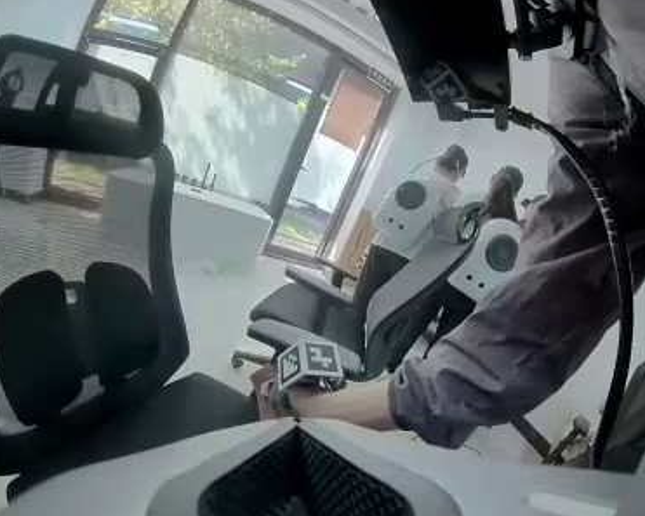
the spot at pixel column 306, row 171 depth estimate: 3123 mm
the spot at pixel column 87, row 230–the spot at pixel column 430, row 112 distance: 3759 mm
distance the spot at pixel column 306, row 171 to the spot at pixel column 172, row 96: 1687 mm
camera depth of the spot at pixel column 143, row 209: 477 mm
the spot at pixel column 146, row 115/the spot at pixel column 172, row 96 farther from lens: The spot at pixel column 172, row 96
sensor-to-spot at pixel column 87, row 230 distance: 356 mm
